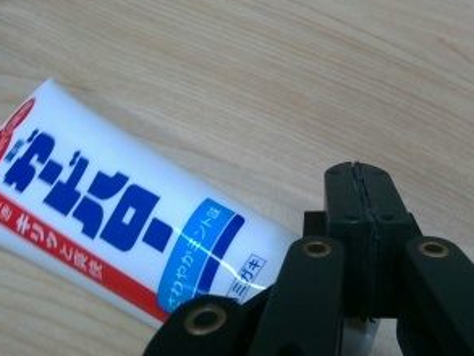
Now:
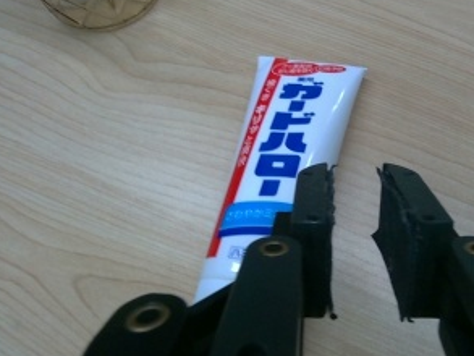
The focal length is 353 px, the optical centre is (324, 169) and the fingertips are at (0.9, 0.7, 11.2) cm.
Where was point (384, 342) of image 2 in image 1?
out of view
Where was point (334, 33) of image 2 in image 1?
[241, 38]
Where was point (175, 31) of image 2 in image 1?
[25, 30]
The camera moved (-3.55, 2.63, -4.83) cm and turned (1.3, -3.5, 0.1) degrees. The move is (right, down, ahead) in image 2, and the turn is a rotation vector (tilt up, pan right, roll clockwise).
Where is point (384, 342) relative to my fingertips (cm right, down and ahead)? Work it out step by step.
Match in image 1: out of view, so can't triangulate
Estimated depth ≈ 14.5 cm
Right of the camera = (x - centre x) * depth / focal length = (384 - 324) * 14.5 / 353 = 2.5 cm
Down from the camera = (y - centre y) * depth / focal length = (342 - 169) * 14.5 / 353 = 7.1 cm
From the fingertips = (right, down, depth) - fingertips = (2.5, 7.1, 14.5) - (0.9, 0.7, 11.2) = (1.6, 6.4, 3.3) cm
If I closed now, would that point be between the fingertips? no
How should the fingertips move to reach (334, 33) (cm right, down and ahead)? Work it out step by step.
Match in image 1: (241, 38)
Lens distortion: small
Without the rotation = (241, 38) rotated by (-1.3, 3.5, -0.1) degrees = (264, 49)
Shift in x = 264 - 334 = -70 px
Pixels from centre = 264 - 324 = -60 px
Depth = (focal length * move right - pixels from centre * move ahead) / shift = (353 * (-3.55) - (-60) * (-4.83)) / (-70) = (-1253.15 - 289.8) / (-70) = -1542.95 / (-70) = 22.0 cm
Right of the camera = (x - centre x) * depth / focal length = (334 - 324) * 22.0 / 353 = 0.6 cm
Down from the camera = (y - centre y) * depth / focal length = (33 - 169) * 22.0 / 353 = -8.5 cm
From the fingertips = (right, down, depth) - fingertips = (0.6, -8.5, 22.0) - (0.9, 0.7, 11.2) = (-0.3, -9.2, 10.8) cm
If I closed now, would that point be between the fingertips? no
